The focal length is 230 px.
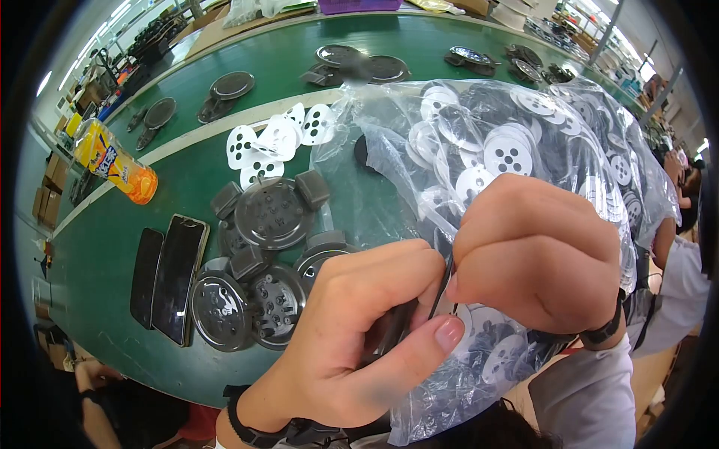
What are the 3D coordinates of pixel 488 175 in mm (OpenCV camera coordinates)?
(135, -50, 229)

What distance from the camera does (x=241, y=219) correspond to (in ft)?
0.727

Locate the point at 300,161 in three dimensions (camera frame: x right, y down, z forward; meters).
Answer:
(-0.083, -0.075, 0.278)

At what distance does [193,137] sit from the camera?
29.7 cm

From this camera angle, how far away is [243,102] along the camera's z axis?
344 mm

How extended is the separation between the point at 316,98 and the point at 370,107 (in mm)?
114

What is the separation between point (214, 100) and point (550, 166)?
1.770ft

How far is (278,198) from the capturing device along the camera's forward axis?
0.804 ft

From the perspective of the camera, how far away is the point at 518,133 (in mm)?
232

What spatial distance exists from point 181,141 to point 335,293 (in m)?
0.421

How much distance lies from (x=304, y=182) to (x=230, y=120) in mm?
209

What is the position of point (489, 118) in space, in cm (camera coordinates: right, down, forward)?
(16.1, -13.4, 25.0)

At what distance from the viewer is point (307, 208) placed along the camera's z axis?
0.804 ft

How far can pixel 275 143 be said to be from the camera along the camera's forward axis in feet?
0.919

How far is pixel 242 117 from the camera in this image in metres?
0.307

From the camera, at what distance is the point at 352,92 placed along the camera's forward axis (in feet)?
0.852

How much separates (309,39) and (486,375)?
0.942 m
